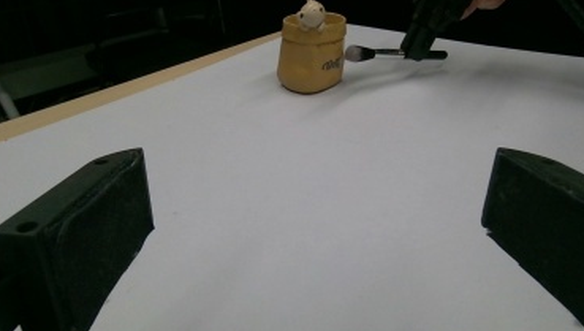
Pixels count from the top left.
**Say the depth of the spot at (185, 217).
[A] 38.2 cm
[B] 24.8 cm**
[B] 24.8 cm

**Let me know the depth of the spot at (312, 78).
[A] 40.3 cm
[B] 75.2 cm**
[A] 40.3 cm

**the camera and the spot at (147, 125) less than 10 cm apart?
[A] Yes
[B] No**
[B] No

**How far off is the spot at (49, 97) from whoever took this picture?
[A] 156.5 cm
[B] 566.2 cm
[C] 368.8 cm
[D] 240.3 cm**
[A] 156.5 cm

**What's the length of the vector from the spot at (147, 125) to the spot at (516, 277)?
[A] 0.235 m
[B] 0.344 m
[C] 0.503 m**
[B] 0.344 m

